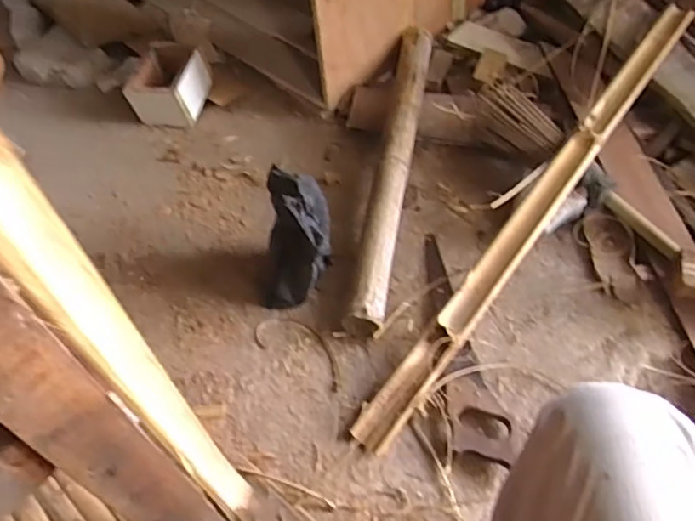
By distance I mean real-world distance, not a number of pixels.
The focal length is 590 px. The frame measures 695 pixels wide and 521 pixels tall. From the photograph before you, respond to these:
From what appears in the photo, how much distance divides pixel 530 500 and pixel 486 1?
130.5 centimetres

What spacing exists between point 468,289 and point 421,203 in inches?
9.87

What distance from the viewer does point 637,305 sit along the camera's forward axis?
3.020ft

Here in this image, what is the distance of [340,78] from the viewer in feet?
4.068

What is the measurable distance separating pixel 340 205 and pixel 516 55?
51.6 centimetres

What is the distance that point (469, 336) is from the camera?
2.862 ft

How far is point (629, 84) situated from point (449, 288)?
49.8 cm

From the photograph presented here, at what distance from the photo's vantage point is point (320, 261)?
960mm

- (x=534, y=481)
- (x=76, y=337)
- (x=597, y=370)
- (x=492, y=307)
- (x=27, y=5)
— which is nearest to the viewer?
(x=76, y=337)

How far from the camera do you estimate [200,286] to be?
1.039m

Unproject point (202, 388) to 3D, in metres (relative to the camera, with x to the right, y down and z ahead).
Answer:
(-0.221, 0.194, 0.917)

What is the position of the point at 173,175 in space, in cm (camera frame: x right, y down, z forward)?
(-35.5, -17.5, 120.4)

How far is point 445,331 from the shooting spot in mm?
875

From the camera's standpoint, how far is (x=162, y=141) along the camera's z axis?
1.281 metres

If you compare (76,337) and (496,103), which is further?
(496,103)

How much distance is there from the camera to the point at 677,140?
42.40 inches

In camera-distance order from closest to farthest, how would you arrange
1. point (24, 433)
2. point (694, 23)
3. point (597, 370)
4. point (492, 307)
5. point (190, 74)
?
1. point (24, 433)
2. point (597, 370)
3. point (492, 307)
4. point (694, 23)
5. point (190, 74)

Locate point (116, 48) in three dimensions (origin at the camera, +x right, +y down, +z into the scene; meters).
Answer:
(-0.557, -0.513, 1.410)

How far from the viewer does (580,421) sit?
45.7cm

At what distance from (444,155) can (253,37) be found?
0.614 meters

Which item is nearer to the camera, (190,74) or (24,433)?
(24,433)

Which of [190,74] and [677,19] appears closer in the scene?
[677,19]

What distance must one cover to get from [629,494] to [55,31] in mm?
1592
